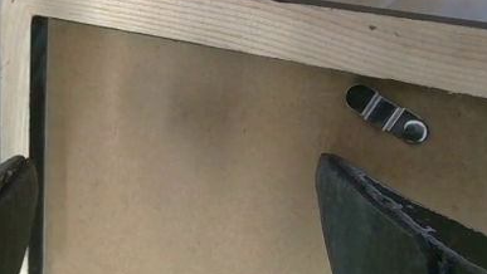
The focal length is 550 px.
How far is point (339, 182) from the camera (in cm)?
12.9
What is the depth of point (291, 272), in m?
0.163
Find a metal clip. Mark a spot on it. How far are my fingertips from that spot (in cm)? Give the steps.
Where the fingertips would meet: pixel (175, 165), depth: about 14.9 cm
Metal clip: pixel (386, 112), depth: about 14.1 cm
Forward = object depth - fingertip depth = 14.1 - 14.9 = -0.8 cm
Right of the fingertips: about 5.5 cm
Down from the fingertips: about -1.5 cm
Distance = sqrt(forward^2 + right^2 + down^2) = sqrt((-0.8)^2 + 5.5^2 + (-1.5)^2) = 5.8 cm
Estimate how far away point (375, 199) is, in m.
0.109
